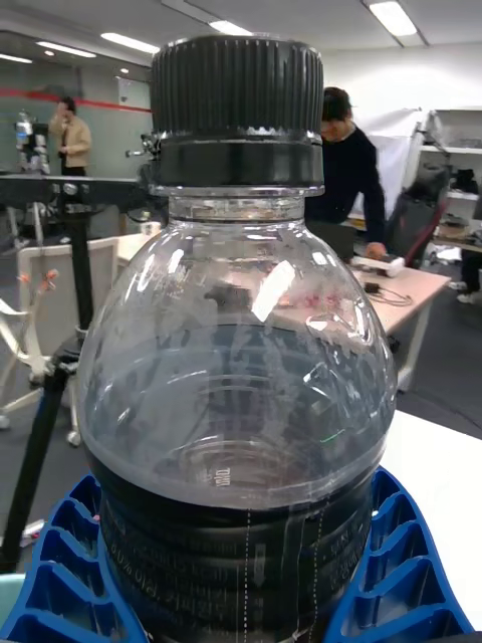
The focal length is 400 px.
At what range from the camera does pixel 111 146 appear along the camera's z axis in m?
6.527

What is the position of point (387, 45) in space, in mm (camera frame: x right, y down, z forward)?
(2106, -3961, 5566)

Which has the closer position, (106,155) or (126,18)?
(126,18)

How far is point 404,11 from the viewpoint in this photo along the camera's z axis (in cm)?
456.4

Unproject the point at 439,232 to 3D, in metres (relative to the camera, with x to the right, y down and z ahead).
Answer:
(1.647, -0.751, 3.230)

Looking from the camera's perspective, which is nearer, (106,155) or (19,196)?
(19,196)

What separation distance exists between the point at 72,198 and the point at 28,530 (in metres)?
1.318

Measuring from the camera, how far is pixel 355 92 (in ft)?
19.002

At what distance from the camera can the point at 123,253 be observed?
2.196m

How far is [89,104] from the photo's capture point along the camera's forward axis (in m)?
6.220

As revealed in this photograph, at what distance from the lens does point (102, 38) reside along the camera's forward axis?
604.1 cm

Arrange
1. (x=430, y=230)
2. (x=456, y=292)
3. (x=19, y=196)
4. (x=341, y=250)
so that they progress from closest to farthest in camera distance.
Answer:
(x=19, y=196)
(x=341, y=250)
(x=430, y=230)
(x=456, y=292)

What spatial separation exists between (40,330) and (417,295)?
66.19 inches

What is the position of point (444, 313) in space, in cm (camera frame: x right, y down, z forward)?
(191.2, -9.2, 366.2)

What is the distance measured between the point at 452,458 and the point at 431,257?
5124mm

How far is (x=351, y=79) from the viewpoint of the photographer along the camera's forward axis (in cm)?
577.4

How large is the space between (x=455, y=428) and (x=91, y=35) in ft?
23.421

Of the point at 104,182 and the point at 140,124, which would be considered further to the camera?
the point at 140,124

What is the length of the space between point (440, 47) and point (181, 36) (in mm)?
3633

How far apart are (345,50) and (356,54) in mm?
186

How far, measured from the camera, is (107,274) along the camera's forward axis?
183.6cm

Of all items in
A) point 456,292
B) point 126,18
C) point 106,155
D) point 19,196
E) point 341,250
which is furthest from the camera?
point 106,155

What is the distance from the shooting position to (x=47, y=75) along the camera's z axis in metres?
5.883
